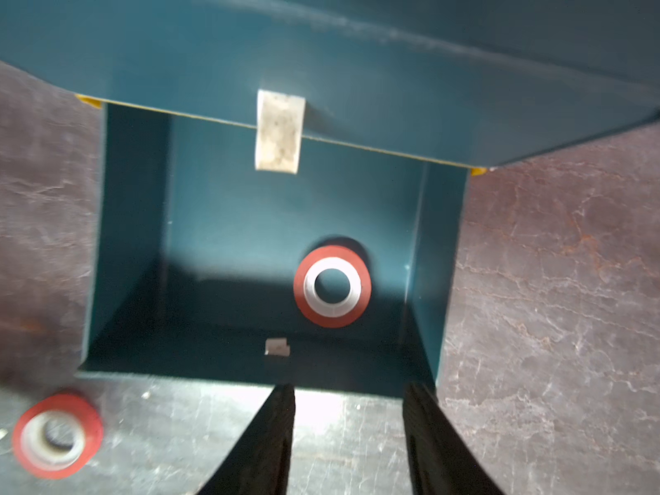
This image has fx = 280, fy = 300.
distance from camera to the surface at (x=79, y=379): 21 cm
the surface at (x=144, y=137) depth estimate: 16 cm
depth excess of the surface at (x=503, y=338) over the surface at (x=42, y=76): 11 cm
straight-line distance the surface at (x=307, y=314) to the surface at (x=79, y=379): 17 cm
